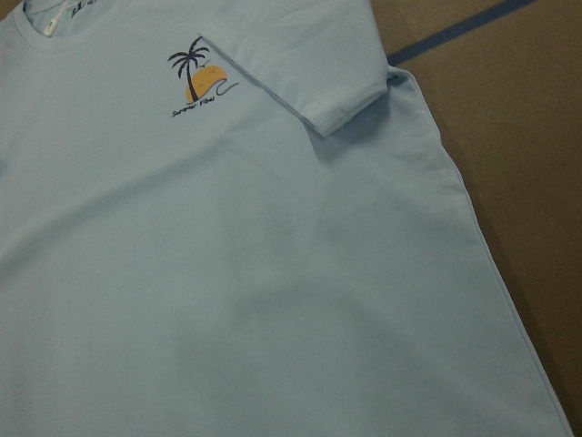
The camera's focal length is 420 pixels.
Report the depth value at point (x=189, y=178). roughly 32.2 centimeters
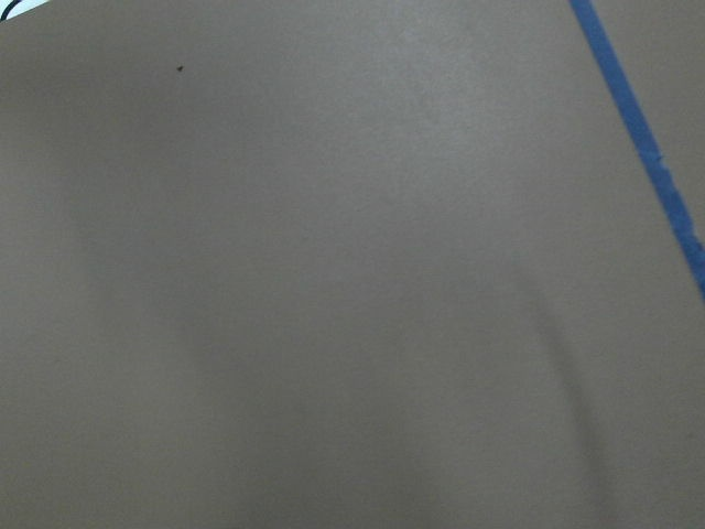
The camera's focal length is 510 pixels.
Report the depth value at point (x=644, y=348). roughly 23.9 centimeters
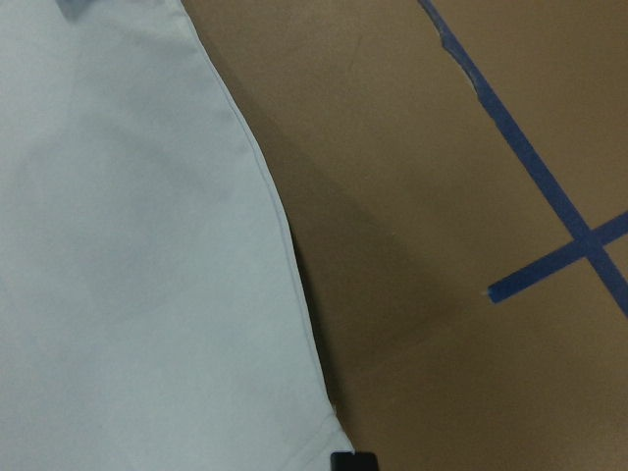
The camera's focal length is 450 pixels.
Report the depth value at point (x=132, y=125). roughly 31.0 centimeters
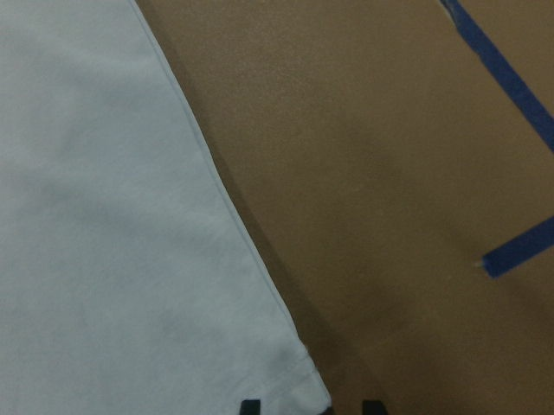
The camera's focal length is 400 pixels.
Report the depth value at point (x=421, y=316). roughly 16.8 centimeters
